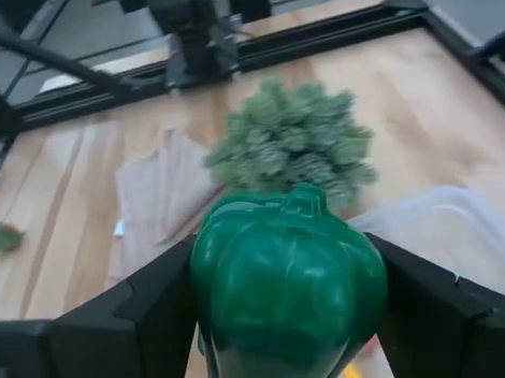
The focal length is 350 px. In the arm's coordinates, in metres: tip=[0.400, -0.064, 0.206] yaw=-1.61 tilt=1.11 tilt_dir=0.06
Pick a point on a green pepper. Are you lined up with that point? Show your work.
Green pepper: at (285, 273)
Where the gripper would land if lowered vertically: (279, 245)
Error right in the image: about 0.003 m
Error up in the image: about -0.026 m
Image right, in the arm's axes = (cos(yaw), sin(yaw)) = (cos(-1.61), sin(-1.61)) = (-0.039, -0.999)
Image up, in the arm's axes = (-sin(yaw), cos(yaw)) = (0.999, -0.039)
Move = error right * image right + error up * image up = 0.003 * (-0.039, -0.999) + (-0.026) * (0.999, -0.039) = (-0.026, -0.002) m
Goal = tip + move = (0.400, -0.064) + (-0.026, -0.002) = (0.374, -0.066) m
Length of the move = sqrt((-0.026)^2 + (-0.002)^2) = 0.026 m
Lined up (within 0.02 m)? 0.026 >= 0.02, so no
